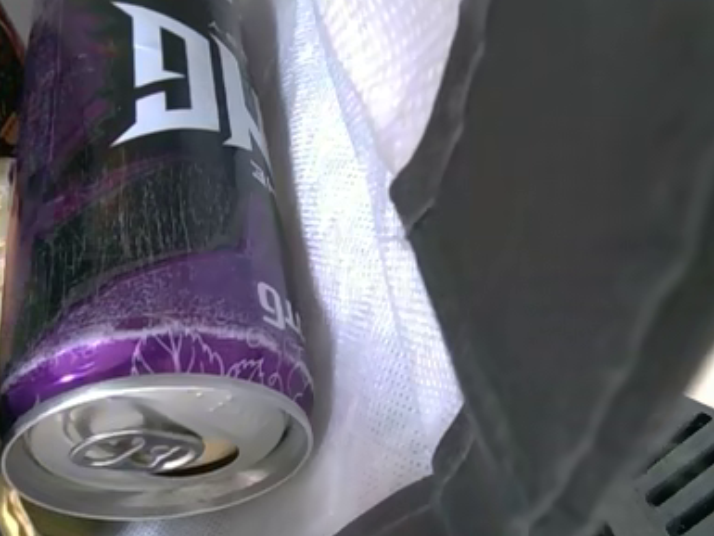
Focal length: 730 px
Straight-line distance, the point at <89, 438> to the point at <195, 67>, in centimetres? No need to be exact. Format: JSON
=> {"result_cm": 8}
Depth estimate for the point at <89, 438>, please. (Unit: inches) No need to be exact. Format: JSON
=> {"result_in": 5}
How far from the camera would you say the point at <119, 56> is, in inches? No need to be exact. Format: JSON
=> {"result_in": 6}
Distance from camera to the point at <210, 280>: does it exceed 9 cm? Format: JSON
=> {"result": true}
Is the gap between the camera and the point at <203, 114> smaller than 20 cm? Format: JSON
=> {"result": true}
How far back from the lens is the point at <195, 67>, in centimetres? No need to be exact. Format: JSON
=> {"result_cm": 15}
